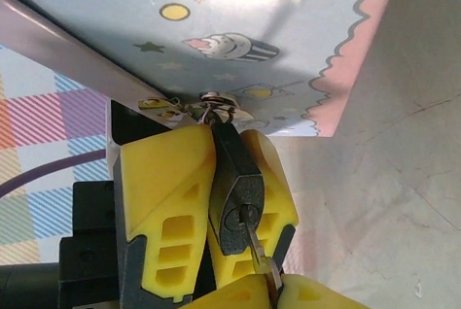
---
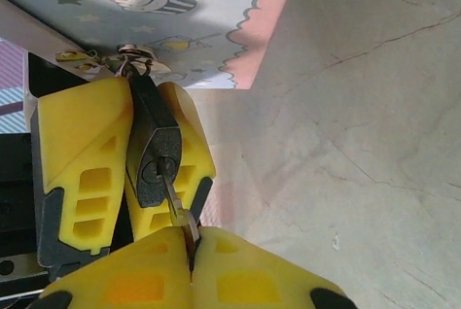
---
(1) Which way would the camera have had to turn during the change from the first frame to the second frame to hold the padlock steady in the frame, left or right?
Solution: left
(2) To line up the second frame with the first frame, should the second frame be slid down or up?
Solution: down
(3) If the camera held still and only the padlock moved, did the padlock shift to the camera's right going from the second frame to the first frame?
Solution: yes
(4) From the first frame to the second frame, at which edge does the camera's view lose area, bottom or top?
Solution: top
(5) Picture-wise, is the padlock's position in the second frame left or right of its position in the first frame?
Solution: left
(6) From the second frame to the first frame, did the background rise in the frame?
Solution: no
